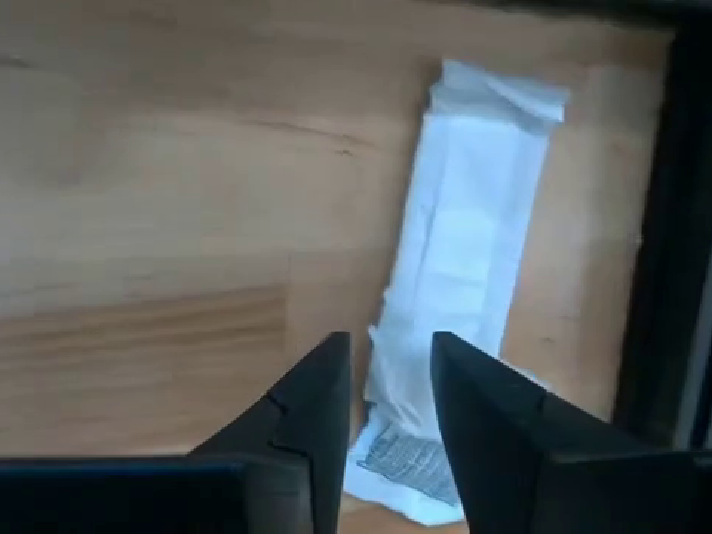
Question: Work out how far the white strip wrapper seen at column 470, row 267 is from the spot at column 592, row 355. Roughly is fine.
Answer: about 6 cm

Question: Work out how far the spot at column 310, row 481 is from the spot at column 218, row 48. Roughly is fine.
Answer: about 8 cm

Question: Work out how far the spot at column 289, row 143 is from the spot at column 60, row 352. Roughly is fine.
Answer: about 6 cm

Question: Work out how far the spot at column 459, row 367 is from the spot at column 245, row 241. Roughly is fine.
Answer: about 5 cm

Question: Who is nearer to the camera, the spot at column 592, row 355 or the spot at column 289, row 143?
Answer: the spot at column 289, row 143

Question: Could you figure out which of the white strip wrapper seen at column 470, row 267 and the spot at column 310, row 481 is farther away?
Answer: the white strip wrapper seen at column 470, row 267

